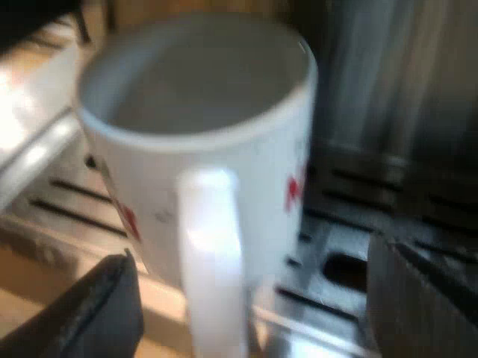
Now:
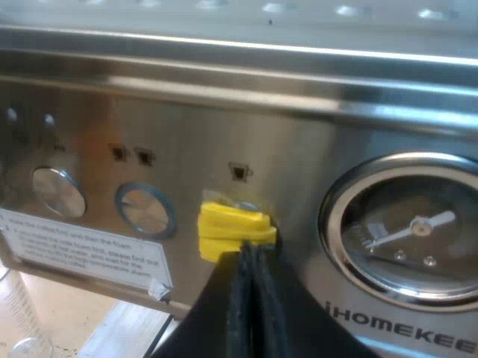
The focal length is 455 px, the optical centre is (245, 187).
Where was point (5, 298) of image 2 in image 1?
out of view
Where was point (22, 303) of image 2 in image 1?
out of view
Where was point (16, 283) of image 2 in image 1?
out of view
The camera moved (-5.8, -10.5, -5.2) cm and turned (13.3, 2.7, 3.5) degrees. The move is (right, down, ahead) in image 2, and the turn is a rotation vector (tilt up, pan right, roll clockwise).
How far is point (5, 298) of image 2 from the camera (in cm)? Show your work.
Match in image 1: out of view, so can't triangulate
Depth by eye ~ 46.5 cm
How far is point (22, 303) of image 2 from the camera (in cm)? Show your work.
Match in image 1: out of view, so can't triangulate
Depth by eye ~ 46.1 cm
